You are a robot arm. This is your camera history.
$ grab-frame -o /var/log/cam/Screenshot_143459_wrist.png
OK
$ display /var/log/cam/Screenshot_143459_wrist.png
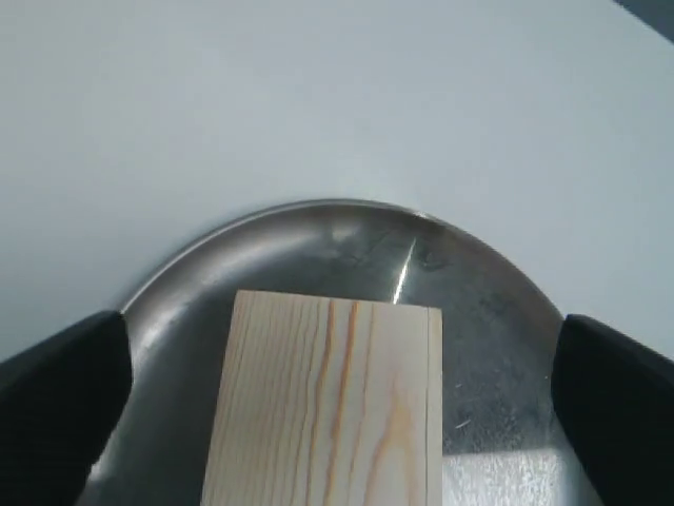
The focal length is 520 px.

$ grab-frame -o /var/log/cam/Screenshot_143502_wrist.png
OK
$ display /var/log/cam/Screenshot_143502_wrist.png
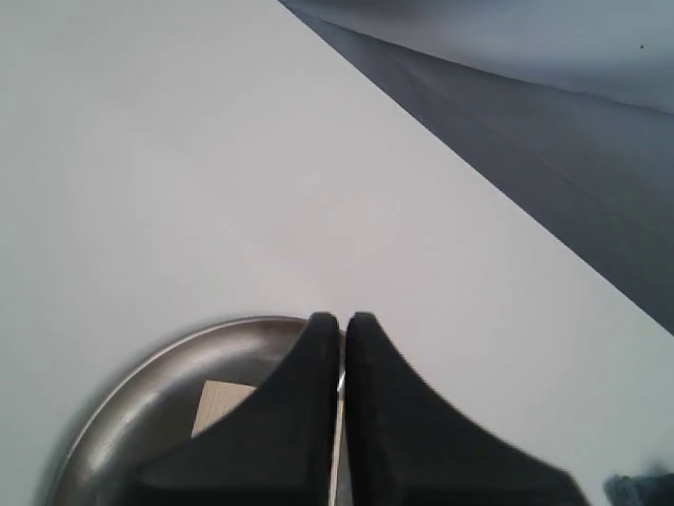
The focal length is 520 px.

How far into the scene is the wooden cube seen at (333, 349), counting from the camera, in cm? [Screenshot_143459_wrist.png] 18.3 cm
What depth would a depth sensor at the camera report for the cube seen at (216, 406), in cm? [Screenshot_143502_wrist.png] 27.5 cm
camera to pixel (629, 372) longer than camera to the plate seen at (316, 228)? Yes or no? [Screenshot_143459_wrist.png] No
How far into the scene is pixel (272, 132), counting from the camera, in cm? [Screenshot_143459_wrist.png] 31.5 cm
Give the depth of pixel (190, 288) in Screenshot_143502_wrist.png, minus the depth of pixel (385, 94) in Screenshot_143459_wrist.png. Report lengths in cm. 6.9 cm
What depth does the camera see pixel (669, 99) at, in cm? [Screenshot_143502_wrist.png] 65.4 cm
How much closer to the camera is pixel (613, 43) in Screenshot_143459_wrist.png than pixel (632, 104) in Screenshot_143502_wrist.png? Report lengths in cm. 32.2 cm
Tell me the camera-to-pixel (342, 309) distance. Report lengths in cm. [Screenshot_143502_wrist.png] 41.8 cm
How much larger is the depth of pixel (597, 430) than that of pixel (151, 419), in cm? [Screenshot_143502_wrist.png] 6.2 cm
